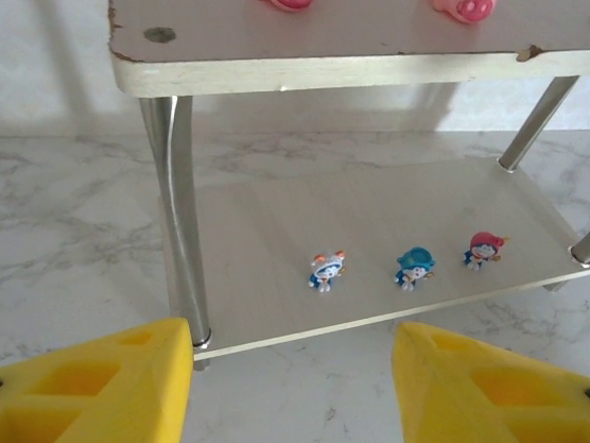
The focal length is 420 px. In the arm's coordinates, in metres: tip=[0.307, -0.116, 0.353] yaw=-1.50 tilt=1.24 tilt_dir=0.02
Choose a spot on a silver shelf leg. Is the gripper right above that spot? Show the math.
Silver shelf leg: pixel (180, 225)
Spot straight below the gripper: below the picture
Error right in the picture: about -0.053 m
Error up in the picture: about 0.112 m
Picture right, in the arm's axes = (cos(yaw), sin(yaw)) = (cos(-1.50), sin(-1.50)) = (0.071, -0.997)
Picture up, in the arm's axes = (-sin(yaw), cos(yaw)) = (0.997, 0.071)
Move = error right * picture right + error up * picture up = -0.053 * (0.071, -0.997) + 0.112 * (0.997, 0.071) = (0.108, 0.061) m
New position = tip + move = (0.307, -0.116) + (0.108, 0.061) = (0.415, -0.055) m
Length of the move = sqrt(0.108^2 + 0.061^2) = 0.124 m
Lined up (within 0.02 m)? 0.124 >= 0.02, so no
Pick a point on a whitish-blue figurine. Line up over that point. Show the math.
Whitish-blue figurine: pixel (326, 270)
Spot straight below the gripper: below the picture
Error right in the picture: about 0.063 m
Error up in the picture: about 0.181 m
Picture right, in the arm's axes = (cos(yaw), sin(yaw)) = (cos(-1.50), sin(-1.50)) = (0.071, -0.997)
Picture up, in the arm's axes = (-sin(yaw), cos(yaw)) = (0.997, 0.071)
Move = error right * picture right + error up * picture up = 0.063 * (0.071, -0.997) + 0.181 * (0.997, 0.071) = (0.185, -0.050) m
New position = tip + move = (0.307, -0.116) + (0.185, -0.050) = (0.492, -0.166) m
Length of the move = sqrt(0.185^2 + (-0.050)^2) = 0.192 m
Lined up to begin with (within 0.02 m)? 0.192 >= 0.02, so no
